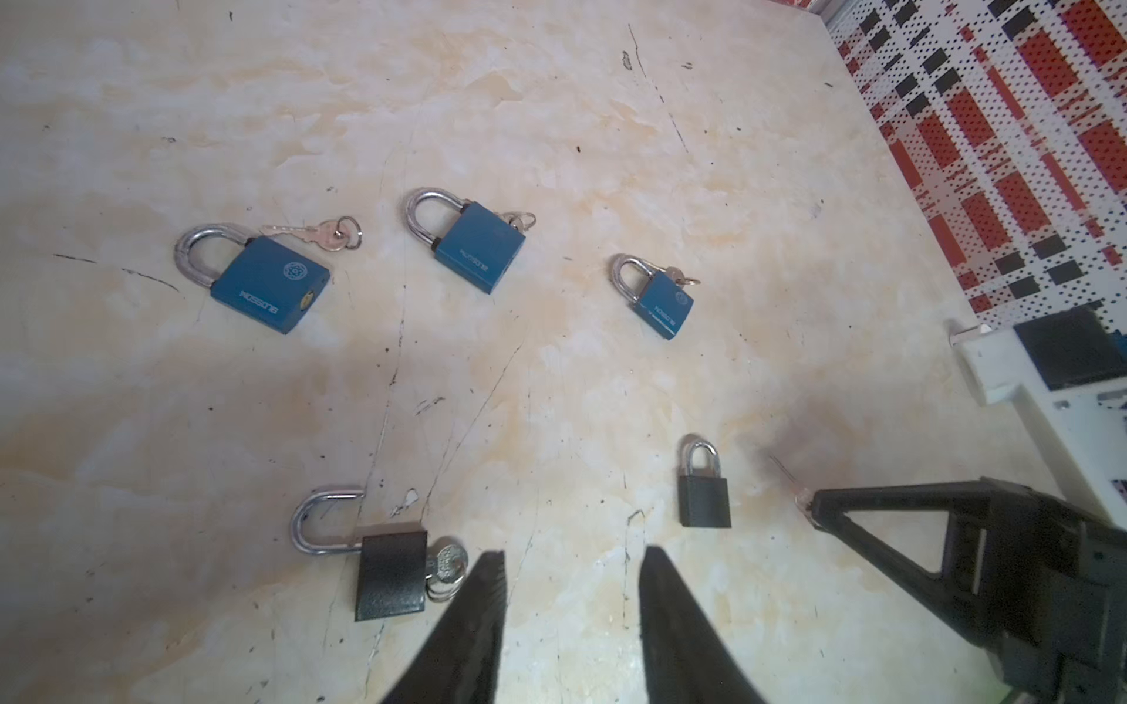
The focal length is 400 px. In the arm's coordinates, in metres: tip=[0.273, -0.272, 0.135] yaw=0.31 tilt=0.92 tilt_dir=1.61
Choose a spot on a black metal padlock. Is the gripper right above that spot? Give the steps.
Black metal padlock: at (401, 568)
Spot straight below the gripper: (486, 554)
Offset right in the image: about -0.040 m
Offset up in the image: about -0.004 m
Image right, in the arm's axes = (cos(yaw), sin(yaw)) = (cos(0.31), sin(0.31)) = (0.952, 0.305)
Image up, in the arm's axes = (-sin(yaw), cos(yaw)) = (-0.305, 0.952)
Move = offset right * image right + offset up * image up = -0.040 * (0.952, 0.305) + (-0.004) * (-0.305, 0.952) = (-0.037, -0.016) m
Goal = tip + move = (0.273, -0.272) + (-0.037, -0.016) = (0.236, -0.288) m
Distance to move = sqrt((-0.037)^2 + (-0.016)^2) = 0.040 m
Lined up (within 0.02 m)? 0.040 >= 0.02, so no
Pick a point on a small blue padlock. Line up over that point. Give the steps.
Small blue padlock: at (479, 247)
Spot straight below the gripper: (486, 554)
Offset right in the image: about -0.020 m
Offset up in the image: about 0.158 m
Image right, in the arm's axes = (cos(yaw), sin(yaw)) = (cos(0.31), sin(0.31)) = (0.952, 0.305)
Image up, in the arm's axes = (-sin(yaw), cos(yaw)) = (-0.305, 0.952)
Move = offset right * image right + offset up * image up = -0.020 * (0.952, 0.305) + 0.158 * (-0.305, 0.952) = (-0.067, 0.144) m
Goal = tip + move = (0.273, -0.272) + (-0.067, 0.144) = (0.206, -0.128) m
Distance to move = sqrt((-0.067)^2 + 0.144^2) = 0.159 m
Lined up to begin with (within 0.02 m)? 0.159 >= 0.02, so no
